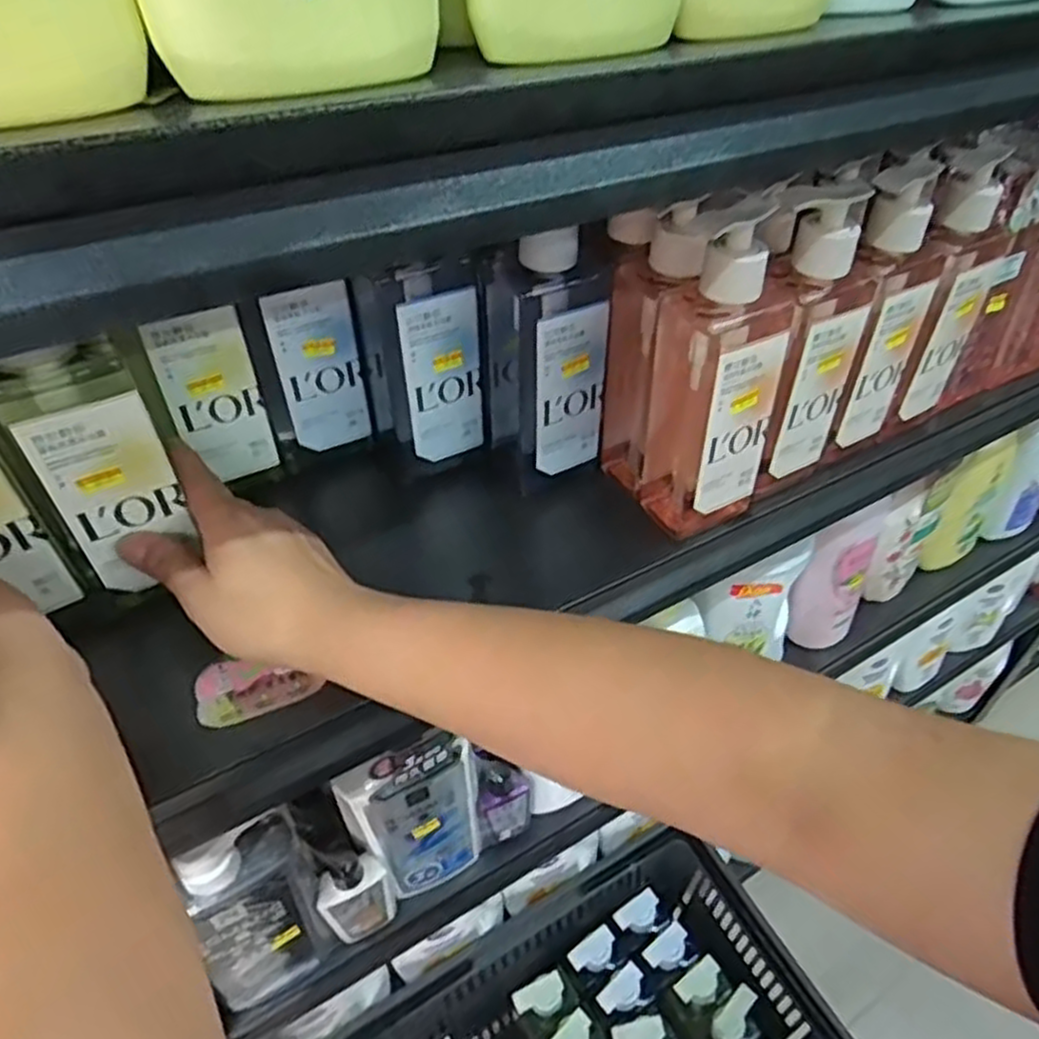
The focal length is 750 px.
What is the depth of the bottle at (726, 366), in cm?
47.8
